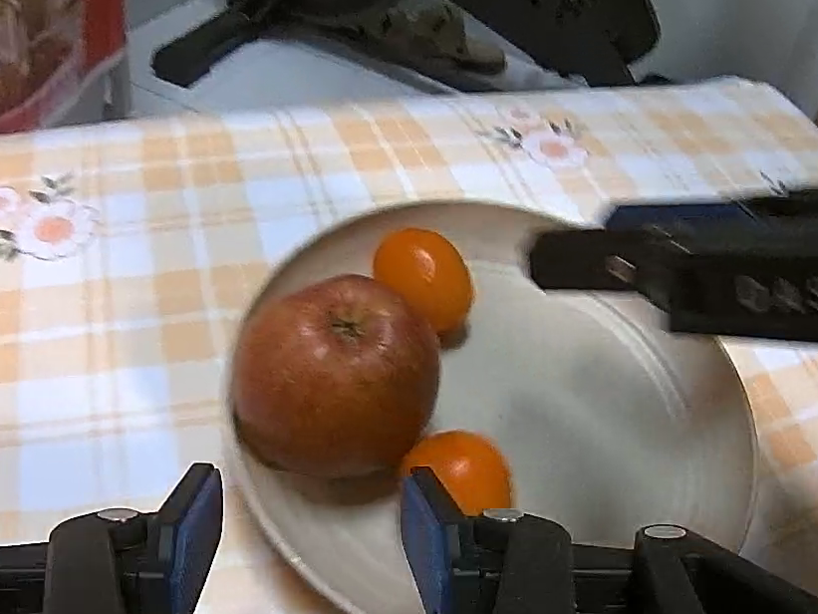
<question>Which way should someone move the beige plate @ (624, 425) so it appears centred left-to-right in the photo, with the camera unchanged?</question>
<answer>left</answer>
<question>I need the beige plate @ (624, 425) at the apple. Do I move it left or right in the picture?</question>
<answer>left</answer>
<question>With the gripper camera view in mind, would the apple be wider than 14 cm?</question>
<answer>No</answer>
